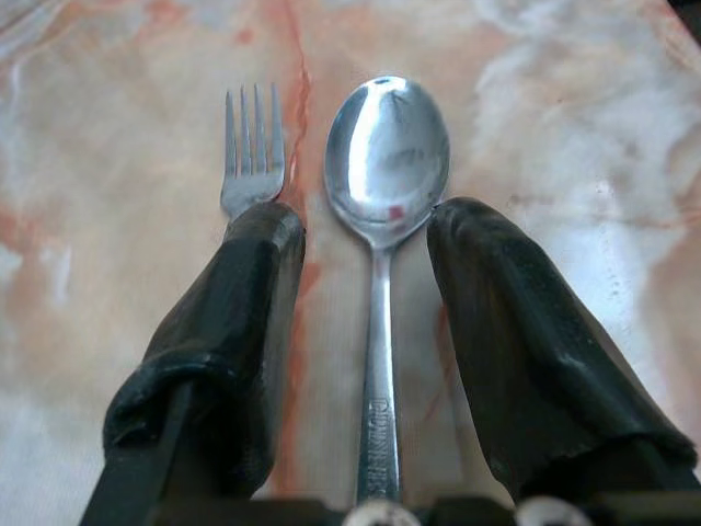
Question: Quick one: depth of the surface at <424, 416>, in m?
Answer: 0.098 meters.

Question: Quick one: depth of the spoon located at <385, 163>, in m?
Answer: 0.132 meters.

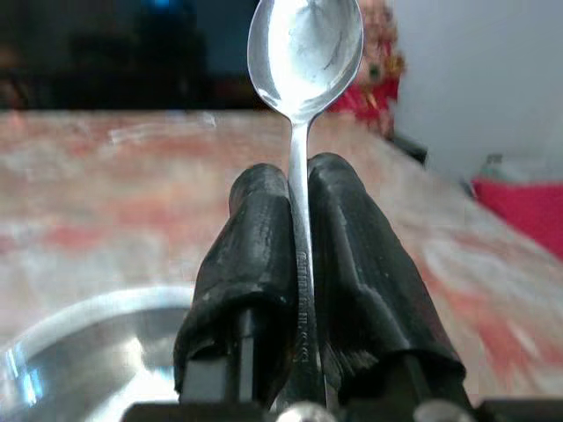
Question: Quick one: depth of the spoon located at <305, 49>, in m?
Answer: 0.124 meters.

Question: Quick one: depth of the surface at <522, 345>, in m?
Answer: 0.248 meters.

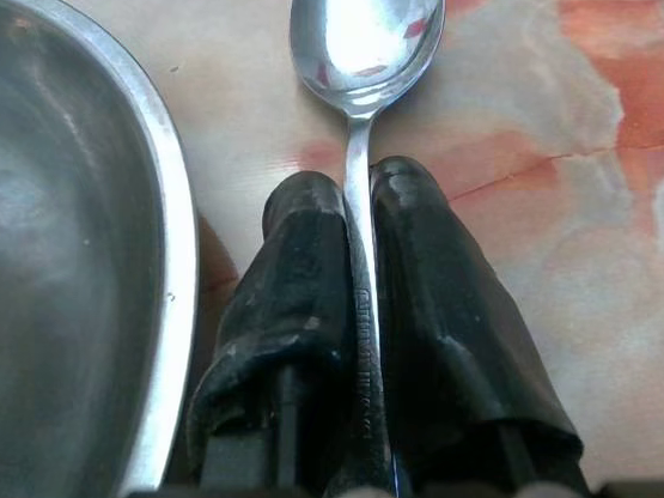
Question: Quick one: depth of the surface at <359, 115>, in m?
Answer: 0.126 meters.

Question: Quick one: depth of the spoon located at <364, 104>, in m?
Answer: 0.127 meters.

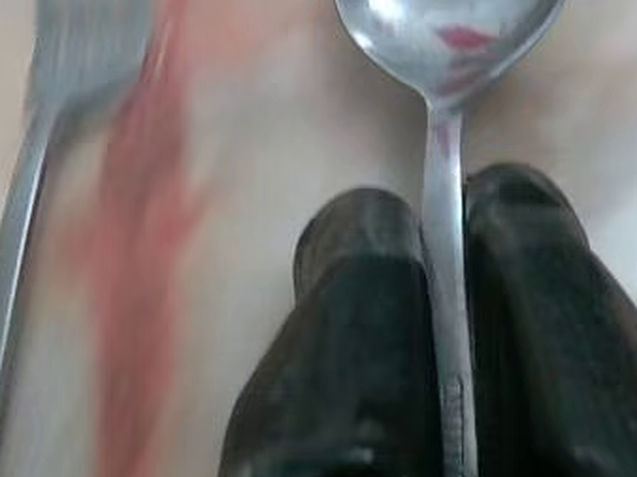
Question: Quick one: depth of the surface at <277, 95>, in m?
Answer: 0.130 meters.

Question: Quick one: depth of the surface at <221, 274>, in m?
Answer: 0.112 meters.

